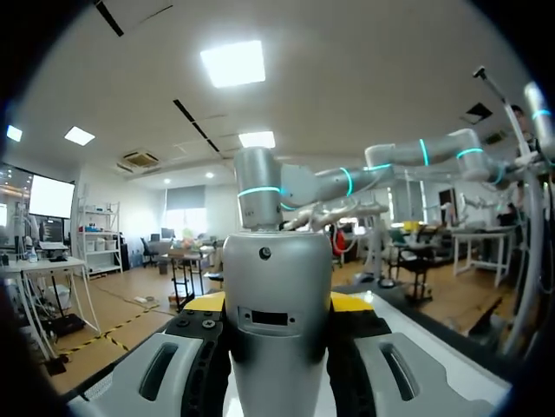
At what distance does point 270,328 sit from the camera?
0.220 ft

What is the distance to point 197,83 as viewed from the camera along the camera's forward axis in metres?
1.536

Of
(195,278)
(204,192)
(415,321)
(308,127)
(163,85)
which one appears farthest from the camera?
(204,192)

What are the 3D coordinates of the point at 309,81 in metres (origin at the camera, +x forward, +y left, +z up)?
(1.713, -0.320, 1.554)

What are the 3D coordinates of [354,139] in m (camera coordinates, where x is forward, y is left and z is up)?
(3.154, -1.404, 1.460)

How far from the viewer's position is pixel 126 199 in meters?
3.655

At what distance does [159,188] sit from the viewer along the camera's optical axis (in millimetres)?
4935

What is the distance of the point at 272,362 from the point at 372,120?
323.3cm

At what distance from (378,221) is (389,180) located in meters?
1.661

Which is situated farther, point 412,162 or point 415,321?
point 412,162

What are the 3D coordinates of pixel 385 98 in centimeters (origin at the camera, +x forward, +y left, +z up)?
(184.8, -142.1, 159.2)

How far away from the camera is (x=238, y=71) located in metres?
1.426

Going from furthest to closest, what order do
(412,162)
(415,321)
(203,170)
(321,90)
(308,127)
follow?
(203,170) → (308,127) → (321,90) → (412,162) → (415,321)

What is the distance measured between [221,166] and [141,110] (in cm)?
244.6

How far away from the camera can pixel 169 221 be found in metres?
4.637

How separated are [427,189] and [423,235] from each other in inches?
100.31

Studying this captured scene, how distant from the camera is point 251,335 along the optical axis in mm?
67

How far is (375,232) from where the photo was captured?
203.8 cm

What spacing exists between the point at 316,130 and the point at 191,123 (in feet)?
6.759

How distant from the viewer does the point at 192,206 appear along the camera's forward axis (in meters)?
4.763

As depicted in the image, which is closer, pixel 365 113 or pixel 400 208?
pixel 365 113

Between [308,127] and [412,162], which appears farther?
[308,127]

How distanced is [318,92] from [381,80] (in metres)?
0.842
